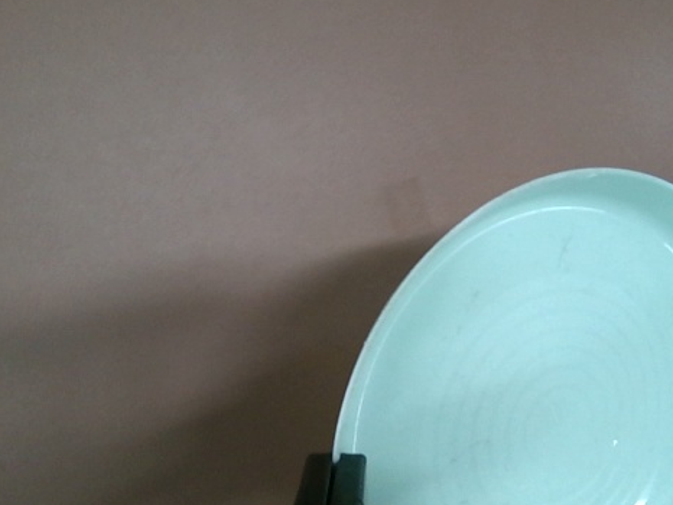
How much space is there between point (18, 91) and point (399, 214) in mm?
189

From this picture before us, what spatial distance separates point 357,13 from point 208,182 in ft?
0.39

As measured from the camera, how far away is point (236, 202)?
28.5 centimetres

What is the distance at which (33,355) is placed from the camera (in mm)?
264

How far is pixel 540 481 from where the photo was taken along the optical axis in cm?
19.4

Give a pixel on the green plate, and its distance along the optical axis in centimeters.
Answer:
(566, 400), 19.3 centimeters

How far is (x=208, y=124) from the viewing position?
0.28 metres

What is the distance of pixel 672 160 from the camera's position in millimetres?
351

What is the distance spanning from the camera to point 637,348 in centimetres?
20.0

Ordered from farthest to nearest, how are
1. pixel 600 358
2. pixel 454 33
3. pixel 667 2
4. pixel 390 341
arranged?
pixel 667 2
pixel 454 33
pixel 600 358
pixel 390 341

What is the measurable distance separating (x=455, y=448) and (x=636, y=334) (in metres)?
0.08

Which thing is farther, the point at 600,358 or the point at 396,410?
the point at 600,358

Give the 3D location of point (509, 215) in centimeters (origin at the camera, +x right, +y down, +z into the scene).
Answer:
(5.5, -1.2, 17.4)

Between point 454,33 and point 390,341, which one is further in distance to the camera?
point 454,33

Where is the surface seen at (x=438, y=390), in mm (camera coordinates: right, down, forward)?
(33, 44, 176)

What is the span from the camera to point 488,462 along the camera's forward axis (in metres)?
0.19

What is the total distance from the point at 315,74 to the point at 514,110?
0.12 meters

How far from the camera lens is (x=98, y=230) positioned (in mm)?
269
